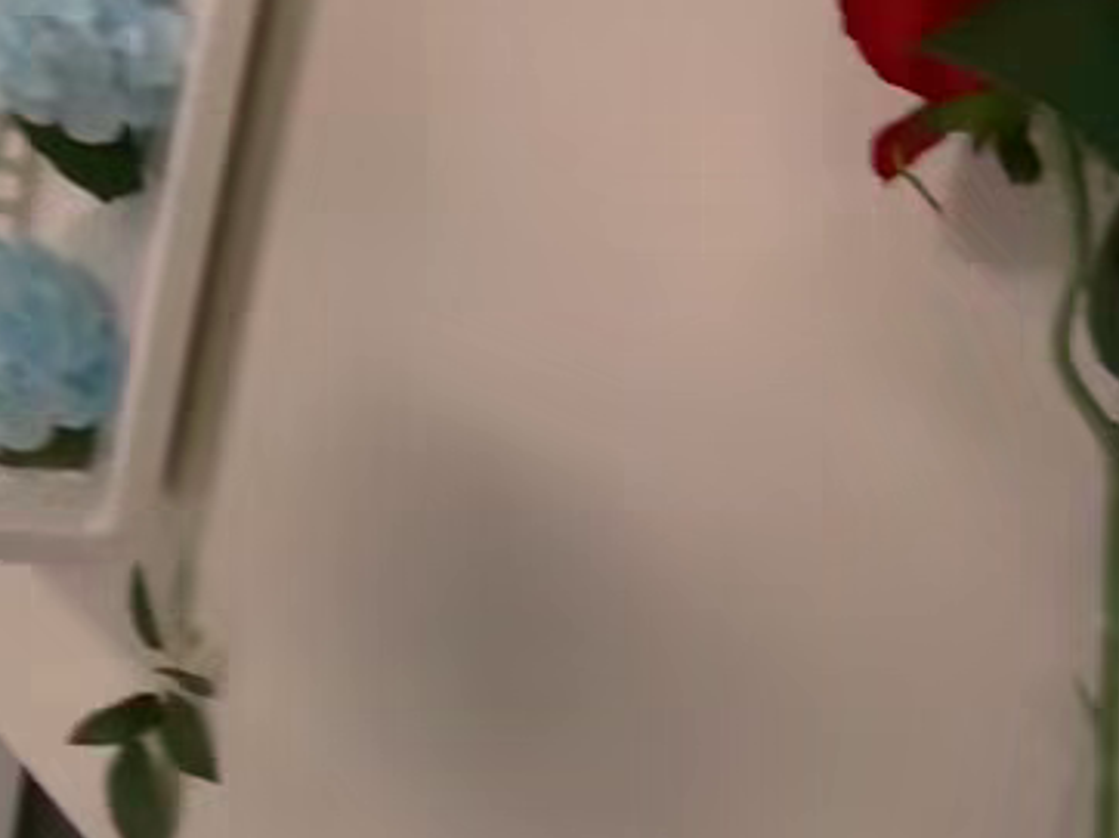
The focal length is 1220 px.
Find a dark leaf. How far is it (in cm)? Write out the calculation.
Pixel: (187, 734)
Edges: (179, 697), (195, 776)
Apparent span = sqrt((195 - 179)**2 + (776 - 697)**2) = 81 px
Actual span ~ 4.1 cm
Distance = focal length * actual span / apparent span = 1220 * 4.1 / 81 = 61.8 cm
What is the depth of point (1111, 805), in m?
0.277
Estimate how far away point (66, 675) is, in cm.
71.8
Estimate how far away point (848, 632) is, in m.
0.338
